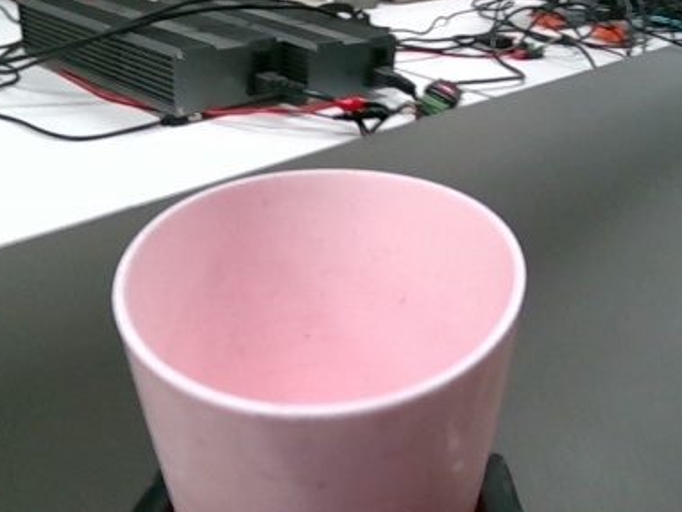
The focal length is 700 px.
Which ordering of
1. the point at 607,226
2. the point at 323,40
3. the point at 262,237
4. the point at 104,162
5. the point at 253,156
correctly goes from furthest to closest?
the point at 323,40
the point at 253,156
the point at 104,162
the point at 607,226
the point at 262,237

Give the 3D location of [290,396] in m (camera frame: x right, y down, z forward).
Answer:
(-0.012, 0.033, 0.163)

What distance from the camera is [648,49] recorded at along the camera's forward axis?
1.058 metres

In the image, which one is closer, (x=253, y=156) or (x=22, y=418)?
(x=22, y=418)

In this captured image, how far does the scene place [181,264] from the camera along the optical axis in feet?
0.441

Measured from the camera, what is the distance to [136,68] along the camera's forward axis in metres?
0.583

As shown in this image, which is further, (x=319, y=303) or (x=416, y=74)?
(x=416, y=74)

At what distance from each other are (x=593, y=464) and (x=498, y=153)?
346mm

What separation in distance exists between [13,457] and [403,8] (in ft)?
3.616

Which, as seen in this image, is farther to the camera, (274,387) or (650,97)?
(650,97)

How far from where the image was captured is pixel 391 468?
0.097 m

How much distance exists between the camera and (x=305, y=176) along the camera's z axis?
14.3 centimetres

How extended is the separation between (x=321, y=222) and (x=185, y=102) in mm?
457

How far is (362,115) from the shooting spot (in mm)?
587

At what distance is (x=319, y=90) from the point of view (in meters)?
0.630

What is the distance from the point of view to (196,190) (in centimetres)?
45.9

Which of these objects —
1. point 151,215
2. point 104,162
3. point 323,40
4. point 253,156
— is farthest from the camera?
point 323,40

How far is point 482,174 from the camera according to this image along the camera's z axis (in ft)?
1.689

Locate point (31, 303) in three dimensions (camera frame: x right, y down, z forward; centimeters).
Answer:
(-14.2, 2.2, 32.6)

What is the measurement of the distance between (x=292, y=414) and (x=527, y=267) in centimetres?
32.0

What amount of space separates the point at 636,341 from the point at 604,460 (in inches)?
3.69

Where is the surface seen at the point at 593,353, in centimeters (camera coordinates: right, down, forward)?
(11.8, 4.6, 31.9)

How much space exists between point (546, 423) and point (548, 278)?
0.124 m
